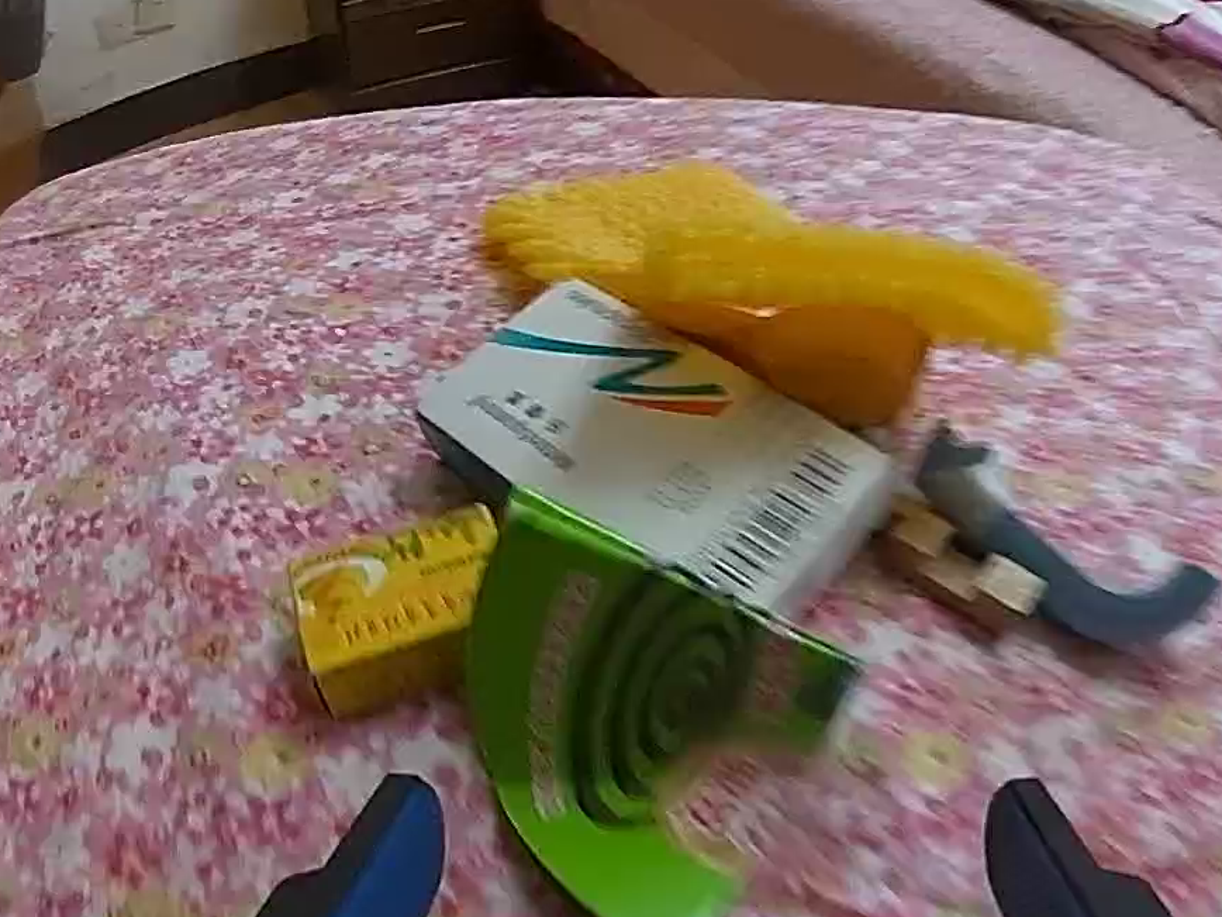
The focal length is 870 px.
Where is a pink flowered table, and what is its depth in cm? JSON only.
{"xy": [27, 419], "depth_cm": 18.5}
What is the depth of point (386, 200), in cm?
25.9
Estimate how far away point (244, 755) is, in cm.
13.9
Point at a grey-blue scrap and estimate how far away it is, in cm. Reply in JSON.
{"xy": [1063, 579], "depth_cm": 17.0}
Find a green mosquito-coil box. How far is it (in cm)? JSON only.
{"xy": [618, 714], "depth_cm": 13.7}
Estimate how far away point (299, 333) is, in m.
0.213
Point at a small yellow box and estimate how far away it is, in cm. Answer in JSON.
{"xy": [390, 600], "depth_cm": 14.5}
